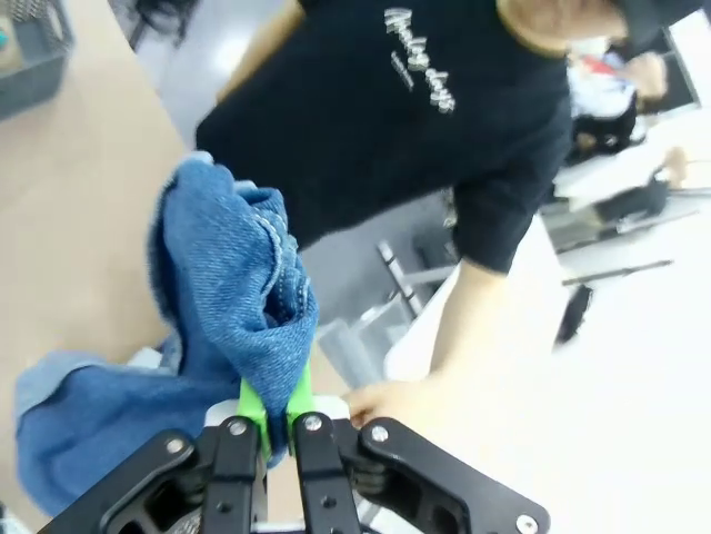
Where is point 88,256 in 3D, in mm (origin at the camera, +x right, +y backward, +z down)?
(-392, -493, -27)

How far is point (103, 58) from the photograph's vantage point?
1.742 ft

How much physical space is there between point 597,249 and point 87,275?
2.128 metres

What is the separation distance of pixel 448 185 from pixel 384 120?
139 millimetres

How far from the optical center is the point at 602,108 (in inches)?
68.22

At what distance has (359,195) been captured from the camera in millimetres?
654

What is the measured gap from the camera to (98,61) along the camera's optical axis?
1.721 feet

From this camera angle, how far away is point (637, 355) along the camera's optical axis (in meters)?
1.458

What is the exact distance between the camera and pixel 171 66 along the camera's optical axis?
1.437 meters

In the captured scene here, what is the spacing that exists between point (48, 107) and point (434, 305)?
90.7cm

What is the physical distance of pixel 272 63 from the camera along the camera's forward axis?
1.891ft

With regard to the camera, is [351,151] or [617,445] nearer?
[351,151]

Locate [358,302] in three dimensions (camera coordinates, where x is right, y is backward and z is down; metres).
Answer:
(0.009, -1.813, 0.124)

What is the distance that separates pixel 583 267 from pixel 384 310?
1.072 meters

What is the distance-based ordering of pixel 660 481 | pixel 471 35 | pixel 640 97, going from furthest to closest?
pixel 640 97, pixel 660 481, pixel 471 35

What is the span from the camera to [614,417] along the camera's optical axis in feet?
4.413

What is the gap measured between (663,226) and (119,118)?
2.325 meters

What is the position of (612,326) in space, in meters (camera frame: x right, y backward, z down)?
(1.231, -1.637, 0.249)

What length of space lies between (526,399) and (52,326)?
1310 millimetres

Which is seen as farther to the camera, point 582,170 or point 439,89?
point 582,170

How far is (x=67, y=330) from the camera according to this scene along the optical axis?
456 millimetres

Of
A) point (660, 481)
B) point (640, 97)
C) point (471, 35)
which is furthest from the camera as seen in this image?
point (640, 97)
